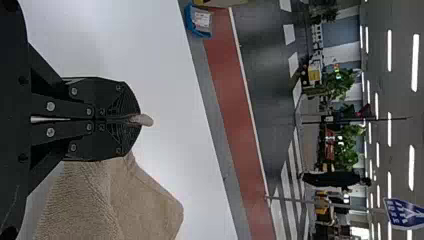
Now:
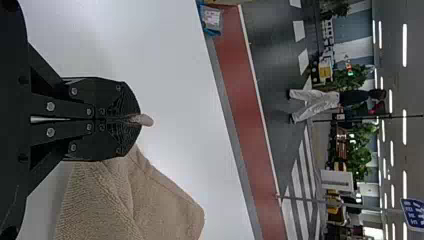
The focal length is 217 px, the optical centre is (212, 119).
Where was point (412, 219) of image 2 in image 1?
[394, 218]
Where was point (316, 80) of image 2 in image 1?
[306, 83]
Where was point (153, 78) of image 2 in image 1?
[133, 77]
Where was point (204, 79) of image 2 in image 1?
[186, 79]
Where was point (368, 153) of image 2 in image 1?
[355, 154]
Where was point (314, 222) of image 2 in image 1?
[303, 222]
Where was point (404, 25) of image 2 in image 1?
[389, 31]
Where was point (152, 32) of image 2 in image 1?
[133, 32]
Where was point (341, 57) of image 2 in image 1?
[330, 61]
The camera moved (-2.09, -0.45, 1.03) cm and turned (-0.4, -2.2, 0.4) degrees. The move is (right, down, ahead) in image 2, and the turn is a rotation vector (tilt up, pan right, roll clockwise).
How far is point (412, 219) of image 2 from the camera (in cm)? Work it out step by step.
Same point in image 1: (394, 218)
Lens distortion: small
Without the rotation = (394, 218) rotated by (0.4, 2.2, -0.4) degrees = (409, 218)
Disparity in x = 409 - 412 = -3 px, too small to triangulate
Estimated depth: about 234.9 cm
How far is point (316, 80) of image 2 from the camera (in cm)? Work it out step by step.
Same point in image 1: (306, 83)
Lens distortion: small
Without the rotation = (306, 83) rotated by (0.4, 2.2, -0.4) degrees = (316, 80)
Disparity in x = 316 - 316 = 0 px, too small to triangulate
Estimated depth: about 795.8 cm
